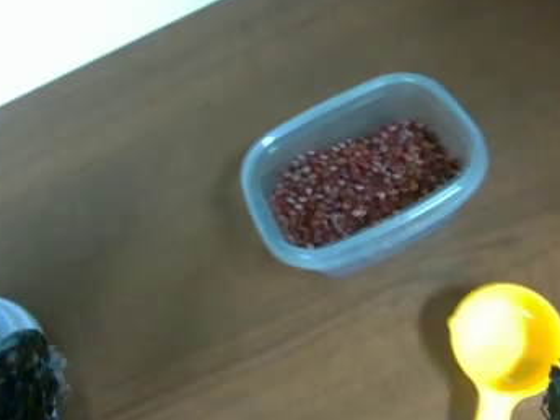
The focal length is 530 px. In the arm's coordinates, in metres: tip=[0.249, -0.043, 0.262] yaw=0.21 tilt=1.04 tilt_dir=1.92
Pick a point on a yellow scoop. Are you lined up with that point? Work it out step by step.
Yellow scoop: at (507, 336)
Spot straight below the gripper: below the picture
Offset right in the picture: about 0.064 m
Offset up in the picture: about 0.076 m
Picture right, in the arm's axes = (cos(yaw), sin(yaw)) = (cos(0.21), sin(0.21)) = (0.978, 0.208)
Picture up, in the arm's axes = (-sin(yaw), cos(yaw)) = (-0.208, 0.978)
Move = offset right * picture right + offset up * picture up = 0.064 * (0.978, 0.208) + 0.076 * (-0.208, 0.978) = (0.047, 0.088) m
Target = tip + move = (0.249, -0.043) + (0.047, 0.088) = (0.296, 0.045) m
Length of the move = sqrt(0.047^2 + 0.088^2) = 0.100 m
Lined up (within 0.02 m)? 0.100 >= 0.02, so no
